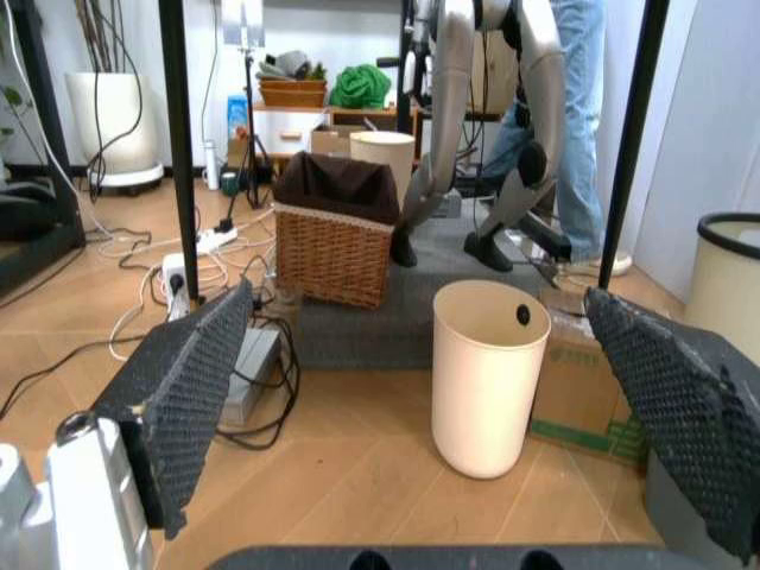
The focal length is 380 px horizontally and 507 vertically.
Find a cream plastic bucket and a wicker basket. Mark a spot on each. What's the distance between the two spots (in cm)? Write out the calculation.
Cream plastic bucket: at (487, 353), depth ≈ 66.6 cm
Wicker basket: at (330, 254), depth ≈ 101.5 cm
Difference in the image plane ≈ 34.8 cm
Depth difference = 101.5 - 66.6 = 34.9 cm
Total distance = √(difference in the image plane² + depth difference²) = √(34.8² + 34.9²) = 49.3 cm
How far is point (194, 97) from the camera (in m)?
2.492
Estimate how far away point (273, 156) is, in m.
2.347
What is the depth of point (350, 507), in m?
0.733
